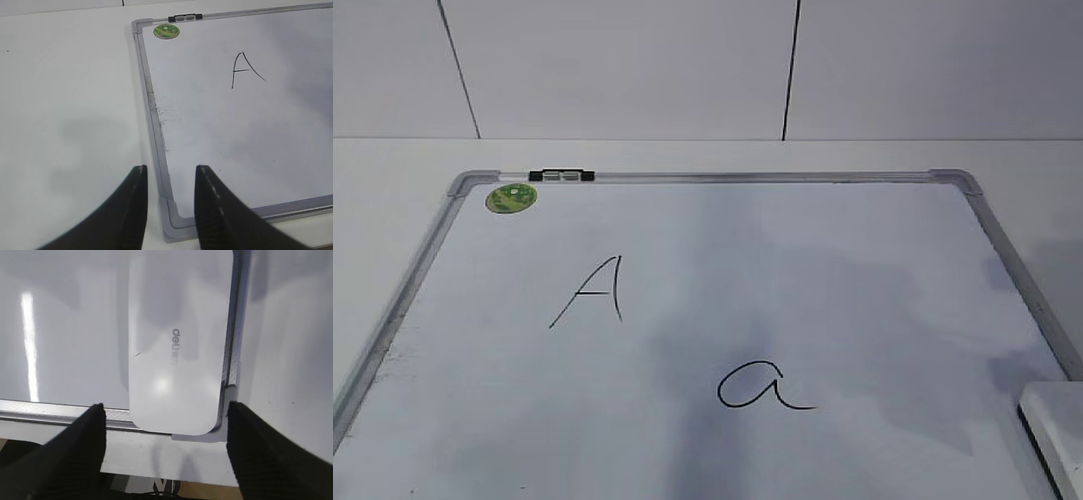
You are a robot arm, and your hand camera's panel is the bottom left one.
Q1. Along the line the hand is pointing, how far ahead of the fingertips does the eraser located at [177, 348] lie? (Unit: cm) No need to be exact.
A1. 5

